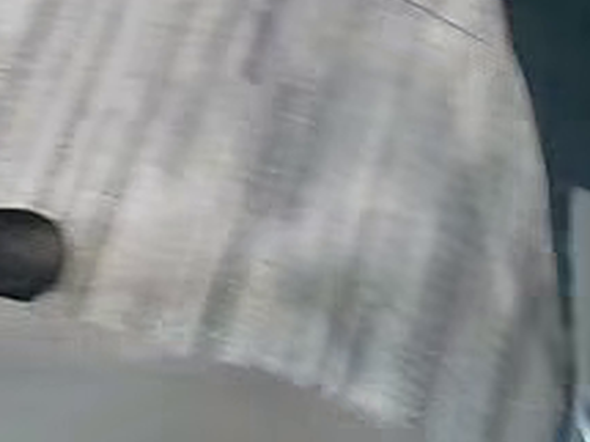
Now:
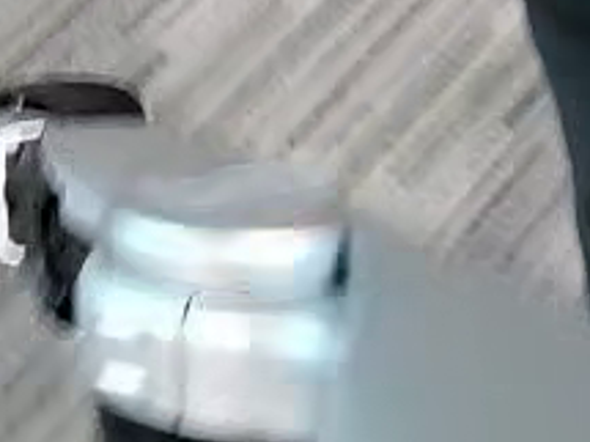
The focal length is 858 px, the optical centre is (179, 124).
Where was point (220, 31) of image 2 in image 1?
out of view
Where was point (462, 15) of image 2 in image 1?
out of view
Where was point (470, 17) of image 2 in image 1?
out of view
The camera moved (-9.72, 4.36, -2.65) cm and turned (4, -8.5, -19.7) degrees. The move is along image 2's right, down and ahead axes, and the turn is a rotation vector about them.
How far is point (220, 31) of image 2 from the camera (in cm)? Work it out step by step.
In image 1: out of view, so can't triangulate
Depth by eye ~ 62.3 cm
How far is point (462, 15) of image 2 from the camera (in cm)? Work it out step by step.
In image 1: out of view, so can't triangulate
Depth by eye ~ 66.2 cm
